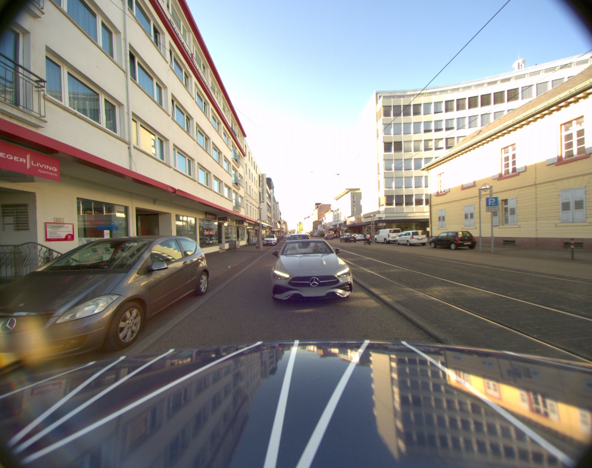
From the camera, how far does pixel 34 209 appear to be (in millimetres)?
5261

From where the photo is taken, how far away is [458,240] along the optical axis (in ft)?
51.8

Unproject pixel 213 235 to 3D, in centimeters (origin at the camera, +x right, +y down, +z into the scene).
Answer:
(-697, -9, 1743)

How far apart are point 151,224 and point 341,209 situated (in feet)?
204

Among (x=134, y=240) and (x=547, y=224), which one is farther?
(x=547, y=224)

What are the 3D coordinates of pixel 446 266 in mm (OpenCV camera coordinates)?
(6564, 1303, 9139)

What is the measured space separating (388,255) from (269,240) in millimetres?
19254

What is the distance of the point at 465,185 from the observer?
1968 cm

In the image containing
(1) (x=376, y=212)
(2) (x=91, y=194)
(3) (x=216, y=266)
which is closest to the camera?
(2) (x=91, y=194)

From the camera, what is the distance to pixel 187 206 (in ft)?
38.4

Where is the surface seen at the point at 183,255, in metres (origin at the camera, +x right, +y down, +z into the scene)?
(-2.64, 0.44, 4.82)

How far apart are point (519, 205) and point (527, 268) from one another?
968 cm

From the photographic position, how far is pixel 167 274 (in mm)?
3985

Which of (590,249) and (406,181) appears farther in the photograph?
(406,181)

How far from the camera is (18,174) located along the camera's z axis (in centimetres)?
392

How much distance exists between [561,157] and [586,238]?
504cm

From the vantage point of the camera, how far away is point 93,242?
7287 mm

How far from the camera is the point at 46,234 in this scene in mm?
5487

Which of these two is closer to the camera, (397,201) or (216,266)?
(216,266)

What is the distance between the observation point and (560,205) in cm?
1277

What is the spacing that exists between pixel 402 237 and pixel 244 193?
21.1m

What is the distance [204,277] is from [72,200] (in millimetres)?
4673

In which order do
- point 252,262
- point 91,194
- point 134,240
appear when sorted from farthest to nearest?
point 252,262 > point 134,240 > point 91,194
